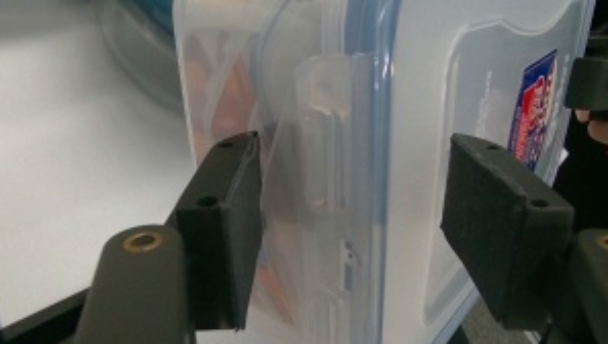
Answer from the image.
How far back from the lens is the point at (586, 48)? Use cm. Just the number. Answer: 25.2
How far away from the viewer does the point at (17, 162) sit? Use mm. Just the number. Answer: 199
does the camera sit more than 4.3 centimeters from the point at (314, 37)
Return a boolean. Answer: true
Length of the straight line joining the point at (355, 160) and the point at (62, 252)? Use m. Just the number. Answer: 0.151
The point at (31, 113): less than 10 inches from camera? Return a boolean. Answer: true
